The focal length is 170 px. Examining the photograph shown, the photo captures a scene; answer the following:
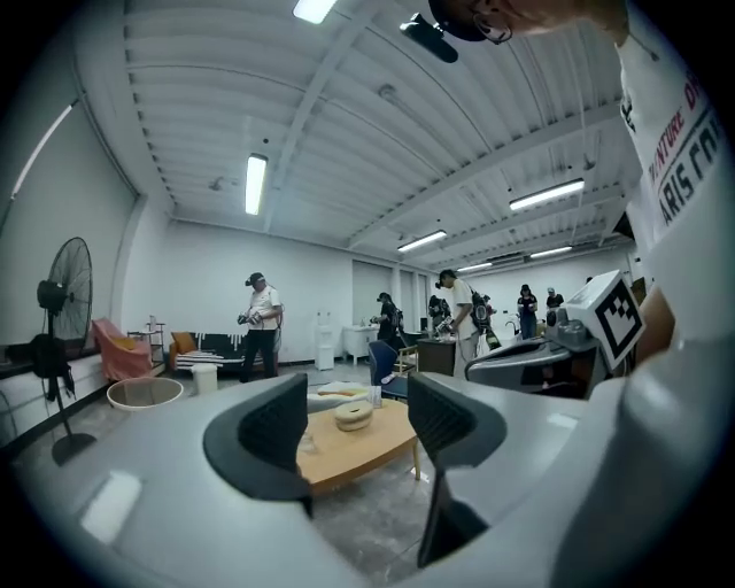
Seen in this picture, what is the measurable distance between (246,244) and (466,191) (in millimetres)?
4085

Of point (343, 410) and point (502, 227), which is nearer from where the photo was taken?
point (343, 410)

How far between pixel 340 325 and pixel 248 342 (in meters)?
2.241

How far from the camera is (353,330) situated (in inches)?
146.86

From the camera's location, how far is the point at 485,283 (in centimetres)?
522.8

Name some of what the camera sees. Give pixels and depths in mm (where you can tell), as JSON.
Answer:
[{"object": "disc", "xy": [354, 414], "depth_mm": 799}, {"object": "table", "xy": [369, 454]}]

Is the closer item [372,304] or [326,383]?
[326,383]

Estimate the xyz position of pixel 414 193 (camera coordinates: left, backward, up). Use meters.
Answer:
(-0.764, -2.420, 1.523)

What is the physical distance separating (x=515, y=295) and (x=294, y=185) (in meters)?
6.399

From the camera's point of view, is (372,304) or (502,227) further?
(372,304)

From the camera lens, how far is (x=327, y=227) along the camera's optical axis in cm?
351.1

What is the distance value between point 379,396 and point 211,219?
3849 mm

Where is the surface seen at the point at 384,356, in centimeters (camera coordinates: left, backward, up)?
(-19.4, -166.3, -65.6)

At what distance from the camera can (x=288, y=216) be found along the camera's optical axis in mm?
2975

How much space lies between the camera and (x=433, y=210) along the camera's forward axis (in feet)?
9.448

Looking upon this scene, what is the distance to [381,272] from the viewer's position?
17.018 ft

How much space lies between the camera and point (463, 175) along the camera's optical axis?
1.782 metres

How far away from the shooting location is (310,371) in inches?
117.54
